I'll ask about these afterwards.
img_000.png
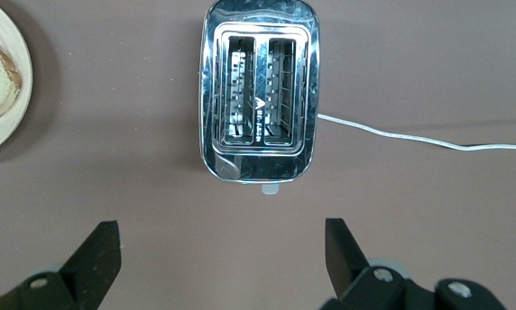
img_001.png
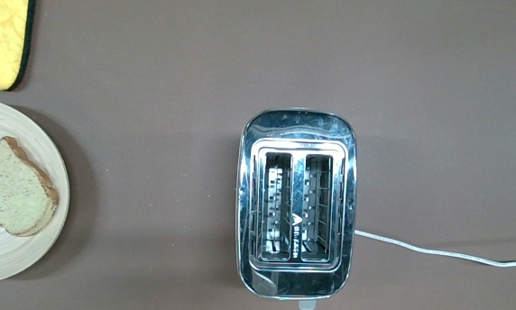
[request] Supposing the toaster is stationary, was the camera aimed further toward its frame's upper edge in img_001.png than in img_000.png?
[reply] yes
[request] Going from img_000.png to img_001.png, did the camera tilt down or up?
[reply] up
